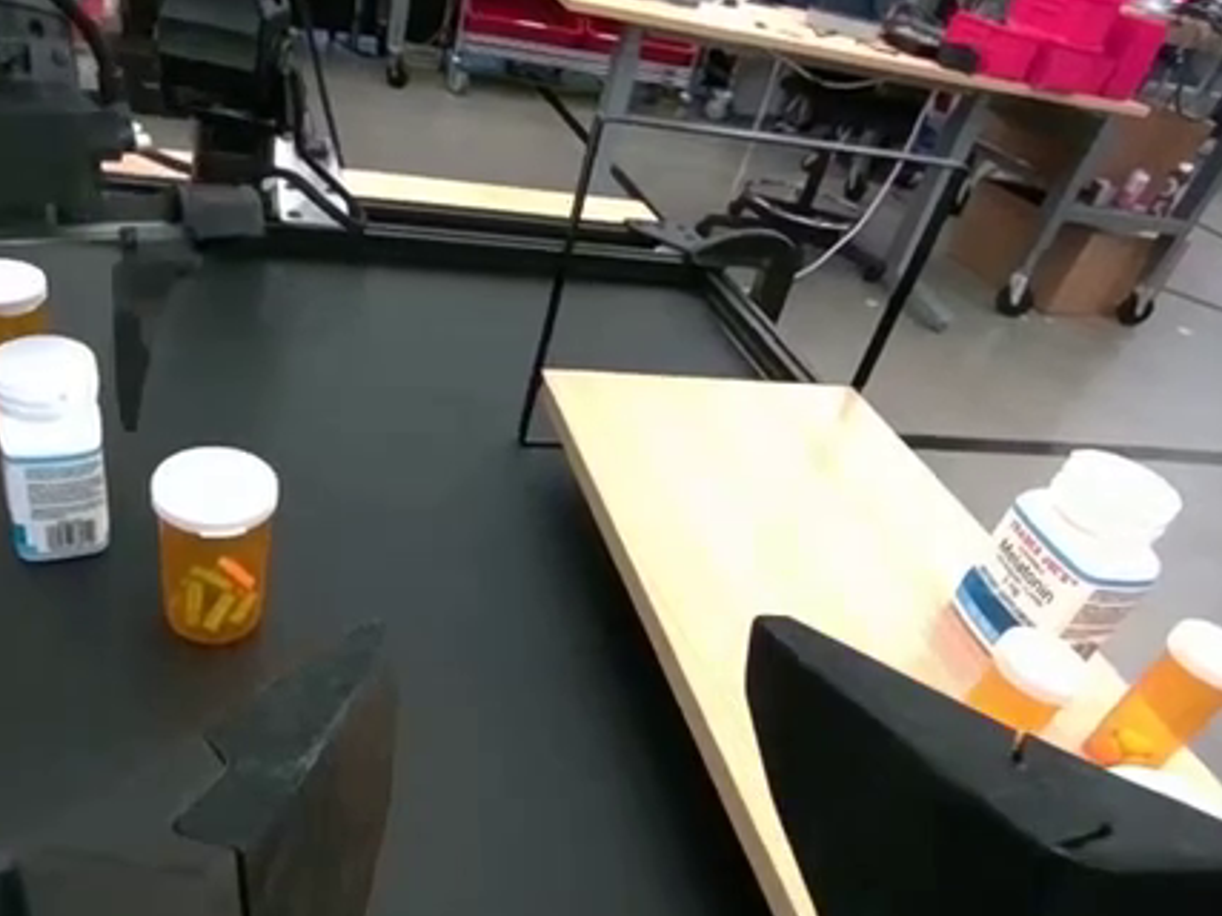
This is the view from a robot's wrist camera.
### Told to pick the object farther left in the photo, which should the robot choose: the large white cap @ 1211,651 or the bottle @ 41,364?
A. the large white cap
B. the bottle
B

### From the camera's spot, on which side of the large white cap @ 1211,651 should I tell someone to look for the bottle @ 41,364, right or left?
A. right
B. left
B

